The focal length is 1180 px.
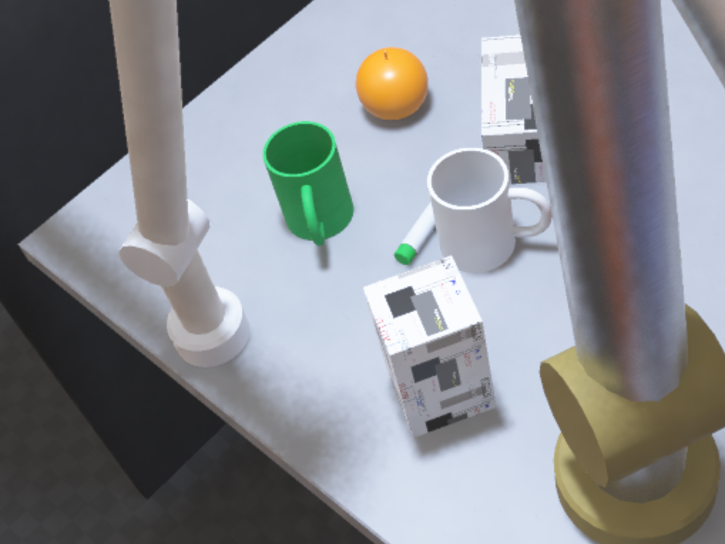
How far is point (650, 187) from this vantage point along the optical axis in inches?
25.85

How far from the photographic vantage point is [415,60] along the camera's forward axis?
117.4 cm

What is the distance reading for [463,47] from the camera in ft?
4.121

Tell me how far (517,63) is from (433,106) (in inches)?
4.65

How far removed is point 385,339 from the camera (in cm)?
89.4

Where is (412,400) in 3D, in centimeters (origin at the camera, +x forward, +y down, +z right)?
(94.4, 10.3, 4.0)

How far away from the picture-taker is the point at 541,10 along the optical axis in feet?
1.917

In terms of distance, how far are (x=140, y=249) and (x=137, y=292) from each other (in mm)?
202

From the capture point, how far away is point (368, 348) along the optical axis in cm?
105.1

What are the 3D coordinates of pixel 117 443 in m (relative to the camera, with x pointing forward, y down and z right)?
(1.842, 0.266, -0.379)

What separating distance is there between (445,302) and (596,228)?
0.804ft

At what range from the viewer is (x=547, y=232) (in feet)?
3.582

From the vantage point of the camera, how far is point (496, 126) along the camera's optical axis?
3.555 ft

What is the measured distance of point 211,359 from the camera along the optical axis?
1.054 m

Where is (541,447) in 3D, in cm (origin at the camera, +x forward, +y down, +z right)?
(96.3, 14.4, 14.7)

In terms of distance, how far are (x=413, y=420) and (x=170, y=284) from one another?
0.228 metres
